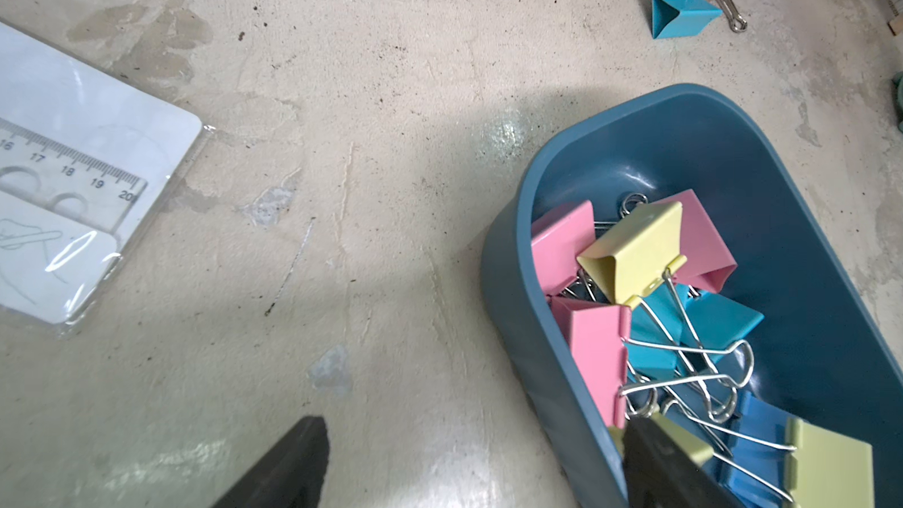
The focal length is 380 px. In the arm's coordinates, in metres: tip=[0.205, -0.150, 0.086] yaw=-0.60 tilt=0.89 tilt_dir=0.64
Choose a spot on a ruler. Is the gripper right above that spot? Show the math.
Ruler: at (45, 164)
Going straight down, the gripper lands at: (421, 411)
Offset right in the picture ≈ -0.136 m
Offset up in the picture ≈ 0.077 m
Picture right, in the arm's axes = (cos(yaw), sin(yaw)) = (cos(-0.60), sin(-0.60)) = (0.825, -0.565)
Picture up, in the arm's axes = (-sin(yaw), cos(yaw)) = (0.565, 0.825)
Move = offset right · picture right + offset up · picture up = -0.136 · (0.825, -0.565) + 0.077 · (0.565, 0.825) = (-0.069, 0.140) m
Goal = tip + move = (0.205, -0.150) + (-0.069, 0.140) = (0.136, -0.010) m
Distance to move = √((-0.069)² + 0.140²) = 0.156 m
Lined up (within 0.02 m)? 0.156 ≥ 0.02, so no
